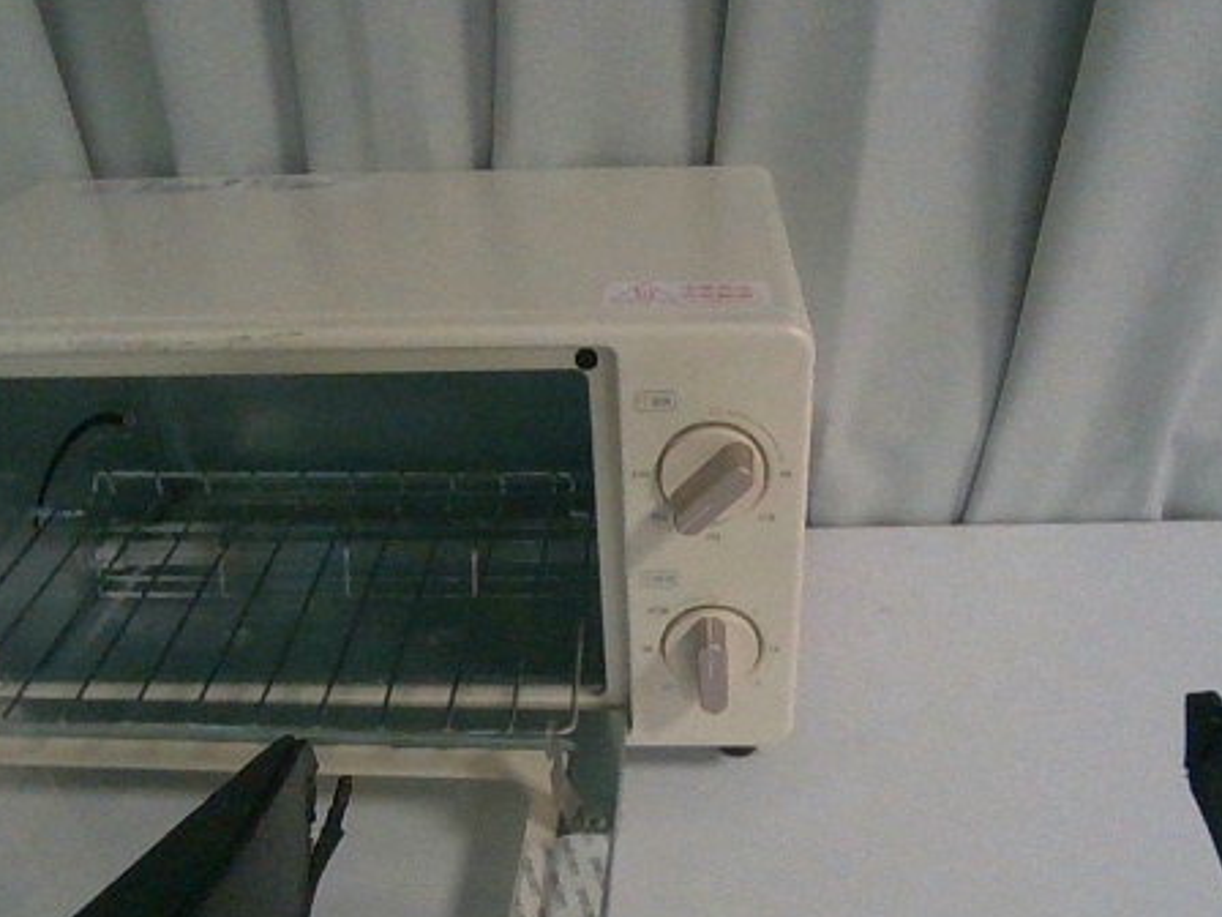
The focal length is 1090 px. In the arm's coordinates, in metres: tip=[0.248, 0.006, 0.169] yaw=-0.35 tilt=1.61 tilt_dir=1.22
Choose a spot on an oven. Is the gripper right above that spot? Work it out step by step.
Oven: pixel (407, 473)
Where the gripper would land: below the picture
Error right in the picture ≈ -0.117 m
Error up in the picture ≈ 0.384 m
Picture right, in the arm's axes = (cos(yaw), sin(yaw)) = (cos(-0.35), sin(-0.35)) = (0.939, -0.343)
Picture up, in the arm's axes = (-sin(yaw), cos(yaw)) = (0.343, 0.939)
Move = error right · picture right + error up · picture up = -0.117 · (0.939, -0.343) + 0.384 · (0.343, 0.939) = (0.022, 0.401) m
New position = tip + move = (0.248, 0.006) + (0.022, 0.401) = (0.270, 0.407) m
Distance to move = √(0.022² + 0.401²) = 0.402 m
Lined up (within 0.02 m)? 0.402 ≥ 0.02, so no
